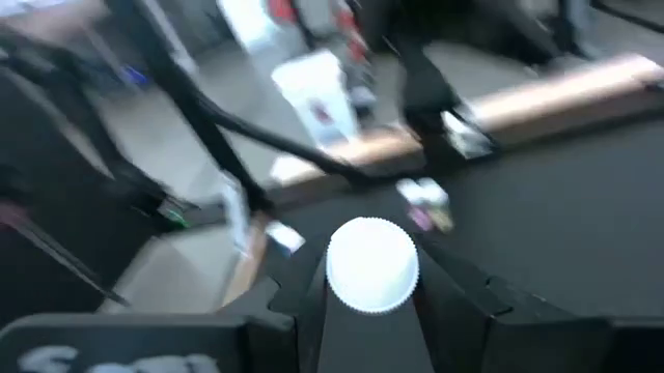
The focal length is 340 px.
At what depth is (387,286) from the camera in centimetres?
8.8

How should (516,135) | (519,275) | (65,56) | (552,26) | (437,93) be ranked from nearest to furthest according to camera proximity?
(519,275), (437,93), (516,135), (65,56), (552,26)

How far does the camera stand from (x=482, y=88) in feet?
7.948

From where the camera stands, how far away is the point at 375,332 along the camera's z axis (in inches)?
15.63

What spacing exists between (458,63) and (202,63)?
3904 millimetres

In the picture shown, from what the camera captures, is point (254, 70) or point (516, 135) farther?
point (254, 70)

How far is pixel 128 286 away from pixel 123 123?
366.1 cm

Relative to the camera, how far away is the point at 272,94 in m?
4.053

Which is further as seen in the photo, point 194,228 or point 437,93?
point 194,228

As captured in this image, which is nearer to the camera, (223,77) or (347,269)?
(347,269)

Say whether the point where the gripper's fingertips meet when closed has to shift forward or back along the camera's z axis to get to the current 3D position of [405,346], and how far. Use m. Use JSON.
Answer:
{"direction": "forward", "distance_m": 0.261}

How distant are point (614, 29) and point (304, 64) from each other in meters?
2.206

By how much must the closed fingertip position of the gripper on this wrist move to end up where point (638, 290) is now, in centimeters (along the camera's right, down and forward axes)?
(28.8, 8.2, 21.7)

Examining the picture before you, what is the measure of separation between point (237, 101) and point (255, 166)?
7.169 ft

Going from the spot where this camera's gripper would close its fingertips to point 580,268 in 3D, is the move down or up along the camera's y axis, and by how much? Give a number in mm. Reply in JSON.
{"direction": "down", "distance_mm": 70}

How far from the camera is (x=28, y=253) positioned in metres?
1.430

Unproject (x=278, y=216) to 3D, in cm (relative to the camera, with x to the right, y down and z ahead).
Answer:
(-10.8, 5.5, 65.7)

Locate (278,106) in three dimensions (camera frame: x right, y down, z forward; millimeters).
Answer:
(-599, -891, 3653)

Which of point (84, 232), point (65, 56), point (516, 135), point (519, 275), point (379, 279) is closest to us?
point (379, 279)

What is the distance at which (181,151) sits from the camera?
3754 mm

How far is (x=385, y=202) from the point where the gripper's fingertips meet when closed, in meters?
0.461

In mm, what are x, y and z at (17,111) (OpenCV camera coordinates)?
(-1410, -342, 1483)

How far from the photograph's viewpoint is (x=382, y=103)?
2831mm

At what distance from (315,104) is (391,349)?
214.6cm

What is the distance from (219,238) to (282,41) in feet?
4.952

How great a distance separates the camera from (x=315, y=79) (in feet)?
7.419

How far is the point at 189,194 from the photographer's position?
9.398 ft
